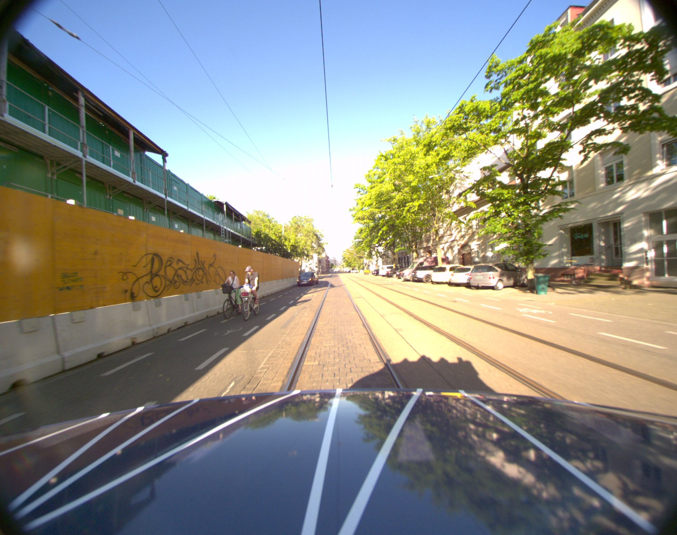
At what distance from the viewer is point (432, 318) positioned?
7.58 m

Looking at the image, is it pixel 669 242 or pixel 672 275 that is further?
pixel 672 275

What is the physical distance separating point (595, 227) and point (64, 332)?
830 inches

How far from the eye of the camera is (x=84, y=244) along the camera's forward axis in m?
4.66

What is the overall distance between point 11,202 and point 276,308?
846cm

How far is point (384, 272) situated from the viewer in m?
41.1

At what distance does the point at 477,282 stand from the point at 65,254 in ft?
53.2

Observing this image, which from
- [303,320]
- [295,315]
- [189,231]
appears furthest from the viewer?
[189,231]

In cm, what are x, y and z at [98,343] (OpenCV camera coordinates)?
(-491, 149, 484)

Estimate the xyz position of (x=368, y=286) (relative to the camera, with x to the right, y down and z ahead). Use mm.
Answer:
(2626, 1470, 21608)

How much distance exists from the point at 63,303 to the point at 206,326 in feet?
13.3

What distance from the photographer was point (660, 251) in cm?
1110

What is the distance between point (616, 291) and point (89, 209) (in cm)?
2390

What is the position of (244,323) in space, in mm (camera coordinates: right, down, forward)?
(-3172, 1749, 7882)

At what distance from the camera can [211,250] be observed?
9495 millimetres

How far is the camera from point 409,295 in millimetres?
13895

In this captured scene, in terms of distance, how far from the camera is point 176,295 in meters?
7.40

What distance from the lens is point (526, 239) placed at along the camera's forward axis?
11.9 metres

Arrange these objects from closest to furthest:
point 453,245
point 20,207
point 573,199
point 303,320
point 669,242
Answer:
point 20,207 < point 303,320 < point 669,242 < point 573,199 < point 453,245

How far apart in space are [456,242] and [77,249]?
98.1 feet

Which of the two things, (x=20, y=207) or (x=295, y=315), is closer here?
(x=20, y=207)

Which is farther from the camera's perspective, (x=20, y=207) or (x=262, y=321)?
(x=262, y=321)

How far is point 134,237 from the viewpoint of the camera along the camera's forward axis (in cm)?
583
